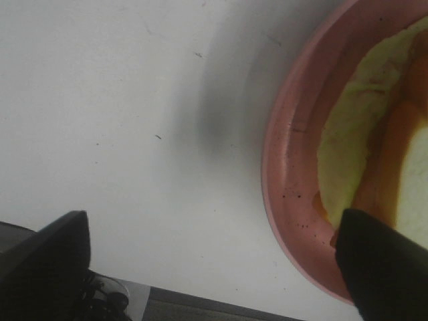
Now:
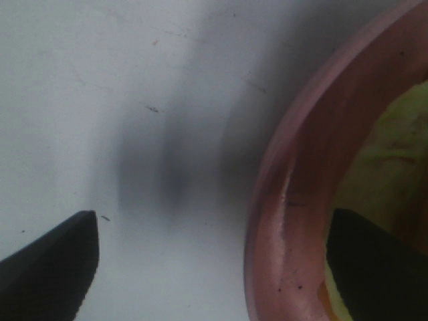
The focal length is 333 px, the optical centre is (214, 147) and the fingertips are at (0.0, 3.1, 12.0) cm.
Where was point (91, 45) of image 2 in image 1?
[158, 4]
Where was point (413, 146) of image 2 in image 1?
[383, 81]
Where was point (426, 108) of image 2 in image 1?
[393, 55]
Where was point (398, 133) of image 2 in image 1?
[373, 72]
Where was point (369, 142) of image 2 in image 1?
[352, 79]
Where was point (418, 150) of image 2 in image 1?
[387, 85]
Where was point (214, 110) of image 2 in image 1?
[242, 57]
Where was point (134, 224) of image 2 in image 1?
[178, 143]
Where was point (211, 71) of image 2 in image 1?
[242, 27]
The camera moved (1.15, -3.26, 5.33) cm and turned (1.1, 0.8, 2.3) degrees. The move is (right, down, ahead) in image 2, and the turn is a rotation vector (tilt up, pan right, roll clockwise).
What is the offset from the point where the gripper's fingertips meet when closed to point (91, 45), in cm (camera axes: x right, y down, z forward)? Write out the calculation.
In image 1: (158, 4)
Lens distortion: small
Corrected for the turn = (158, 4) rotated by (-1.1, -0.8, -2.3) degrees = (148, 14)
Shift in x = 148 - 91 = 57 px
Pixels from centre = 148 - 214 = -66 px
Depth = (focal length · move right - pixels from centre · move ahead) / shift = (333 · 1.15 - (-66) · 5.33) / 57 = (382.95 - (-351.78)) / 57 = 734.73 / 57 = 12.9 cm
Right of the camera = (x - centre x) · depth / focal length = (91 - 214) · 12.9 / 333 = -4.8 cm
Down from the camera = (y - centre y) · depth / focal length = (45 - 147) · 12.9 / 333 = -4.0 cm
From the fingertips = (right, down, depth) - fingertips = (-4.8, -4.0, 12.9) - (0.0, 3.1, 12.0) = (-4.8, -7.1, 0.9) cm
Between the fingers? no
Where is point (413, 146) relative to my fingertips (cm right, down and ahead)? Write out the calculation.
In image 1: (383, 81)
Lens distortion: small
Corrected for the turn = (383, 81) rotated by (-1.1, -0.8, -2.3) degrees = (374, 81)
Shift in y = 81 - 146 = -65 px
Pixels from centre = 81 - 147 = -66 px
Depth = (focal length · move down - pixels from centre · move ahead) / shift = (333 · (-3.26) - (-66) · 5.33) / (-65) = (-1085.58 - (-351.78)) / (-65) = -733.8 / (-65) = 11.3 cm
Right of the camera = (x - centre x) · depth / focal length = (413 - 214) · 11.3 / 333 = 6.8 cm
Down from the camera = (y - centre y) · depth / focal length = (146 - 147) · 11.3 / 333 = 0.0 cm
From the fingertips = (right, down, depth) - fingertips = (6.8, 0.0, 11.3) - (0.0, 3.1, 12.0) = (6.8, -3.1, -0.7) cm
Between the fingers? no
